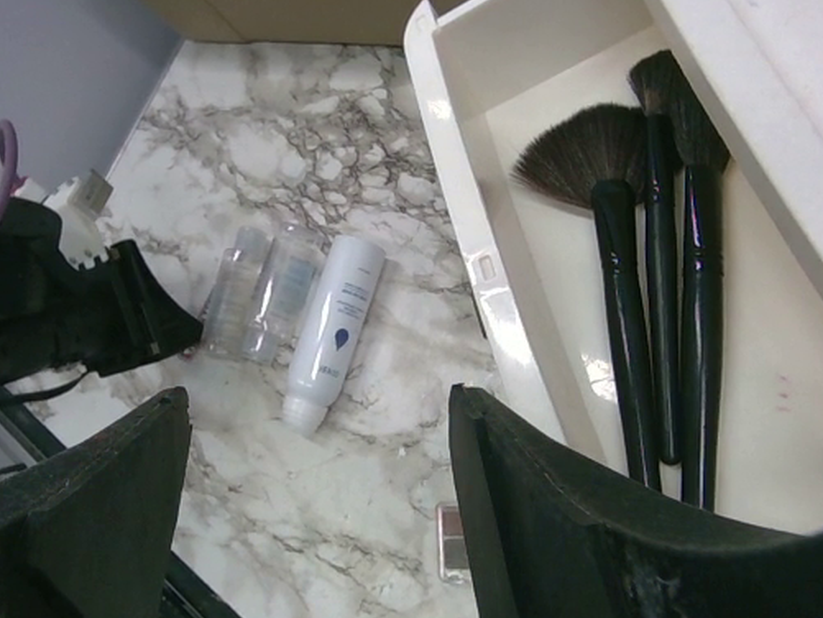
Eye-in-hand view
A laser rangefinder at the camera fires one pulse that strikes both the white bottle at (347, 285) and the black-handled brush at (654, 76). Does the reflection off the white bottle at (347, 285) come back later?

yes

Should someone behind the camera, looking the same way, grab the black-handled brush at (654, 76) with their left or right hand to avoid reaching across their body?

right

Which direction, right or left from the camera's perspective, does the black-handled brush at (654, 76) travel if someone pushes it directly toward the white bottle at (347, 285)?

left

